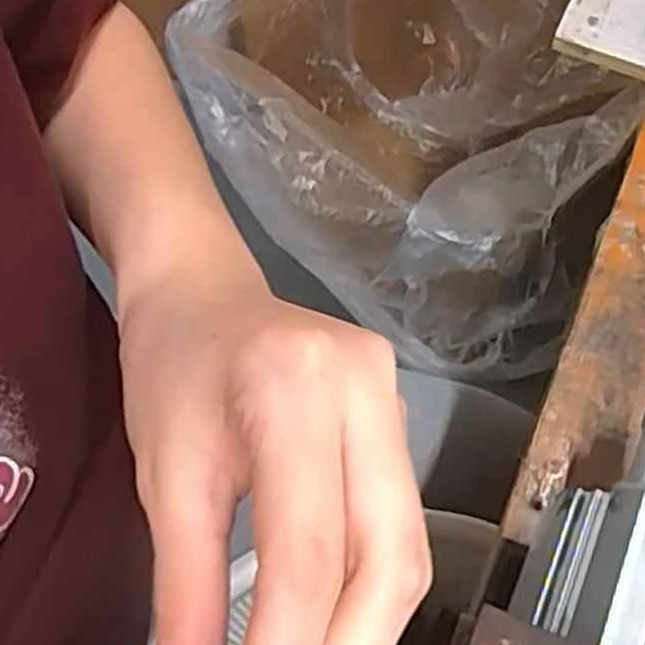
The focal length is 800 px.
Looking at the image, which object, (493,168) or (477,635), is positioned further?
(493,168)

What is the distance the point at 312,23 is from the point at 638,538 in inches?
32.95

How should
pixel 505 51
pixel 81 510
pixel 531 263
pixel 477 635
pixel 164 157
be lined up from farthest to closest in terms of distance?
pixel 505 51 > pixel 531 263 > pixel 81 510 > pixel 164 157 > pixel 477 635

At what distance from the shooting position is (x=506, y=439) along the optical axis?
58.6 cm

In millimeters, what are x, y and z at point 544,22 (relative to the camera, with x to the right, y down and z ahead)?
(245, -332, 848)

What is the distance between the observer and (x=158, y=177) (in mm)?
266

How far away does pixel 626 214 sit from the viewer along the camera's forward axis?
39.5 cm

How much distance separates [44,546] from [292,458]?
20.0cm

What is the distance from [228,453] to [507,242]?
53.6 cm

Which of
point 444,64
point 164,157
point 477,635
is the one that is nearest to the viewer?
point 477,635

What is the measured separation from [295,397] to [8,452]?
12.3 centimetres

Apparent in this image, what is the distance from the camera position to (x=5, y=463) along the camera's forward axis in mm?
252

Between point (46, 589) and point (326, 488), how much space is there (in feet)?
0.719

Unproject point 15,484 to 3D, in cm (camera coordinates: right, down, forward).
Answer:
(-9.3, 4.9, 25.9)

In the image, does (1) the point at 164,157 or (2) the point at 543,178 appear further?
(2) the point at 543,178

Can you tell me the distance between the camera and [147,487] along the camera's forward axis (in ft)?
0.634

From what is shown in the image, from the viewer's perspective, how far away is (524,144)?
2.572 ft

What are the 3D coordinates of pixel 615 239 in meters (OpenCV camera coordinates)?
(0.148, -0.042, 0.392)

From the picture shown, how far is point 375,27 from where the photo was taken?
1.059 meters

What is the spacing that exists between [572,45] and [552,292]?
431 mm

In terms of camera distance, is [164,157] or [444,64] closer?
[164,157]

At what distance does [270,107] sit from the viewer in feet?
2.556

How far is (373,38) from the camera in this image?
42.21 inches
